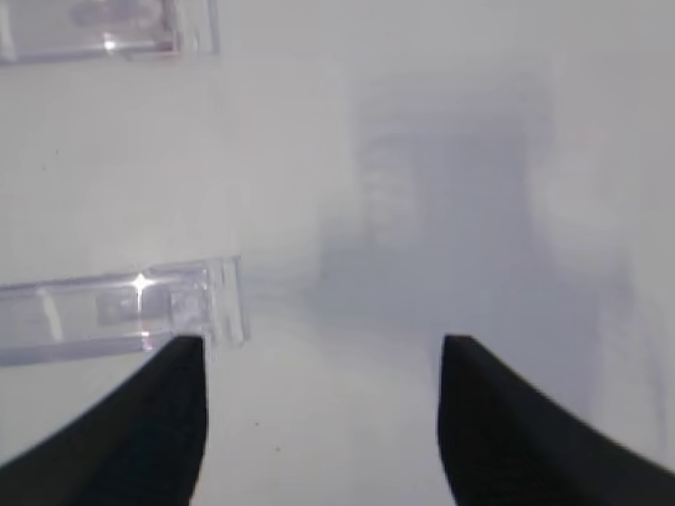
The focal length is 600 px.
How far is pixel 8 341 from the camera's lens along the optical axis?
0.254 meters

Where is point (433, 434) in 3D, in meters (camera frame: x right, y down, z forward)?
(0.043, 0.081, 0.272)

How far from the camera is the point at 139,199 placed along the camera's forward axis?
254 millimetres

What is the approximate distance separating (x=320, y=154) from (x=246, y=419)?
0.392 ft

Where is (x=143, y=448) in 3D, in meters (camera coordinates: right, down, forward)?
(-0.027, 0.027, 0.084)

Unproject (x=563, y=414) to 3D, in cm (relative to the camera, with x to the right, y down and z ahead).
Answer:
(3.3, 2.3, 8.9)

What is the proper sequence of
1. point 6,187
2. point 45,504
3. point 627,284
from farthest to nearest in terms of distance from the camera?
point 627,284 → point 6,187 → point 45,504

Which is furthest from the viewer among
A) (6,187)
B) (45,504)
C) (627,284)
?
(627,284)

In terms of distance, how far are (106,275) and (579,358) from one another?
8.26 inches

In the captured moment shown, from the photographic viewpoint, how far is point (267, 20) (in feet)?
0.826

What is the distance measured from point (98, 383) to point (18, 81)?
0.130 m

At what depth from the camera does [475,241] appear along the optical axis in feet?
0.874

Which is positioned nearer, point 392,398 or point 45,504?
point 45,504

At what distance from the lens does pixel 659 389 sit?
278mm

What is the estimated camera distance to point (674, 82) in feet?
0.874

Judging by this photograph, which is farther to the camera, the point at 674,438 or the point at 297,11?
the point at 674,438

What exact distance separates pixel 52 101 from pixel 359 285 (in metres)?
0.149

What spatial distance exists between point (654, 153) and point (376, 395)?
16.1 centimetres

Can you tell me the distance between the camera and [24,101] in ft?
0.811

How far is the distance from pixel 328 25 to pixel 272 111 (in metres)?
0.042

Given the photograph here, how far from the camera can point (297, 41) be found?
253 millimetres

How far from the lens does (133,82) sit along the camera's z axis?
250 mm

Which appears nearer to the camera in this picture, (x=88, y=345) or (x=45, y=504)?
(x=45, y=504)
